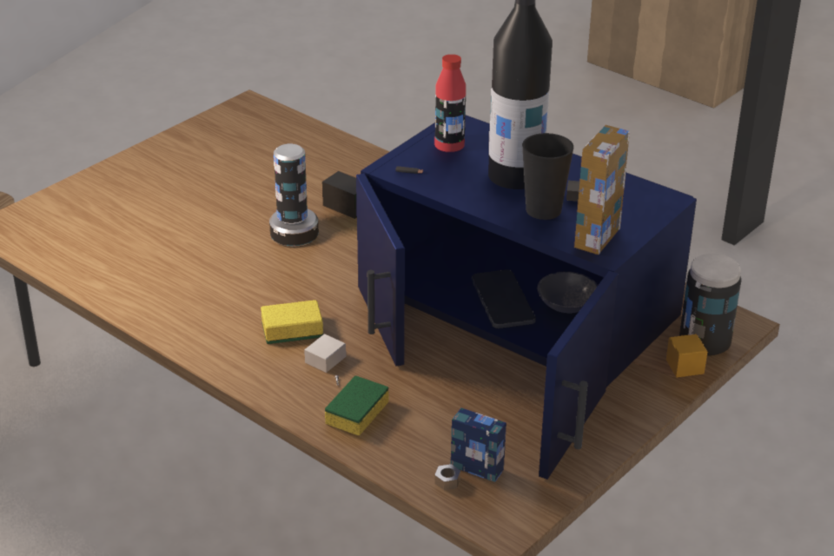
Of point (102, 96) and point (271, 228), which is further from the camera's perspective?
point (102, 96)

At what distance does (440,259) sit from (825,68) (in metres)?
2.788

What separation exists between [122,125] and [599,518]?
2125mm

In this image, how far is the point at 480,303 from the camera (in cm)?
240.3

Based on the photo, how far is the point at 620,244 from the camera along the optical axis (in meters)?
2.178

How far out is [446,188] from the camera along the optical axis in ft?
7.555

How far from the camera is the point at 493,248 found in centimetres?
253.5

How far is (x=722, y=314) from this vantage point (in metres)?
2.270

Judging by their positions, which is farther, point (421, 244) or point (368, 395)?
point (421, 244)

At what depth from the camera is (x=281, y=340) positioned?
7.679 ft

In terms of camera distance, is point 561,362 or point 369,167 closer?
point 561,362

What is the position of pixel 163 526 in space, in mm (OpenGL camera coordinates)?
(-532, -521, -3111)

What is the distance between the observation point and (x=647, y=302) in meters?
2.270

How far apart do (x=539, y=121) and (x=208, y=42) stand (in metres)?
2.951

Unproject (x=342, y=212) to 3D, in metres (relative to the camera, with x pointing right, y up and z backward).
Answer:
(-0.133, 0.118, -2.655)

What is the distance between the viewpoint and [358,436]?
2160 mm

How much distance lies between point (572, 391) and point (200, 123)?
3.832 ft

